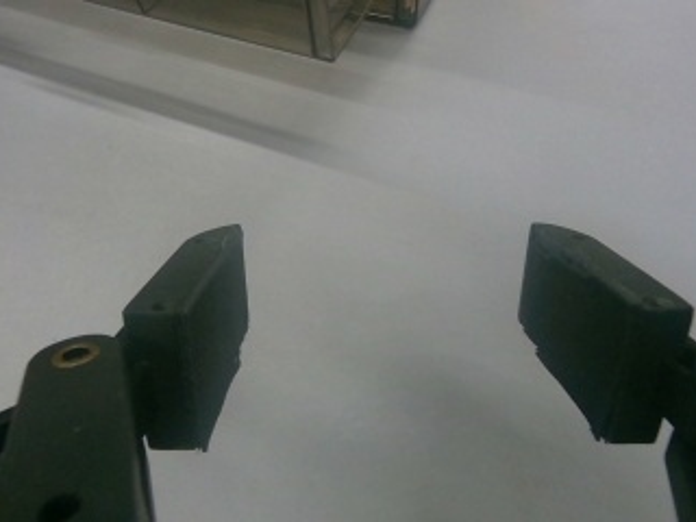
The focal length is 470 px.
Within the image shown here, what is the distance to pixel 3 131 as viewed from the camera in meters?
0.193

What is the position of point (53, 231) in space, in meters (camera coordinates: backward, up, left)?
(-0.164, 0.010, 0.102)

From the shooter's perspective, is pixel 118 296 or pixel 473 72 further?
pixel 473 72

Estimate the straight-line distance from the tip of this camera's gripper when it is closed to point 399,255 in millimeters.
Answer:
41

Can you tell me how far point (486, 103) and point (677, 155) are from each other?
0.073 m

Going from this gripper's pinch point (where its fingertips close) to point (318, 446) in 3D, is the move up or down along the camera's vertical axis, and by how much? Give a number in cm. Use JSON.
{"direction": "down", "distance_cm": 4.1}

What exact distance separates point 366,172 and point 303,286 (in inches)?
2.02

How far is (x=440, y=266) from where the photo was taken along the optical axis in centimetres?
14.9

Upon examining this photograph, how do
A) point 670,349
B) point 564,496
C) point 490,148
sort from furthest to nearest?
point 490,148
point 564,496
point 670,349

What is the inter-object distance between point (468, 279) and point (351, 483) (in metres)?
0.068

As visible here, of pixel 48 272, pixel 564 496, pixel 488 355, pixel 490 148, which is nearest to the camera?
pixel 564 496

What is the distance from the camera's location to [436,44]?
0.216m

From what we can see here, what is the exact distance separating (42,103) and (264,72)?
9.6cm

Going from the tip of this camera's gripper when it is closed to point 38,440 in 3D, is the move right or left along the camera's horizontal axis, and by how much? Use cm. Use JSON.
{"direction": "left", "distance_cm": 4.5}

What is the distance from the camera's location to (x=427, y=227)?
15.8 centimetres

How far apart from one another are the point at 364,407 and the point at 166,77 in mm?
169

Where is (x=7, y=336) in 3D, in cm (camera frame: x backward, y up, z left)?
(-14.2, -2.3, 10.3)

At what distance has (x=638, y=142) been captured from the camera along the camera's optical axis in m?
0.176

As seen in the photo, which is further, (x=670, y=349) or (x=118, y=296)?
(x=118, y=296)

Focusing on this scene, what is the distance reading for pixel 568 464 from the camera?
0.380 ft

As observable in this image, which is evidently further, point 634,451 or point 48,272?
point 48,272

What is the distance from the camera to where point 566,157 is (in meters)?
0.173

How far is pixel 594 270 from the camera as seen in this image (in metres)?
0.079

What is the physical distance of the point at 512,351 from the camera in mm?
133

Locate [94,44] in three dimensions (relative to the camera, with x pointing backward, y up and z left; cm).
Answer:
(-22.5, 10.4, 12.1)

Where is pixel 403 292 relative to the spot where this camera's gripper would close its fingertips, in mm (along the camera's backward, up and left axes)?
(-32, -3, -7)

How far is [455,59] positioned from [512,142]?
56 mm
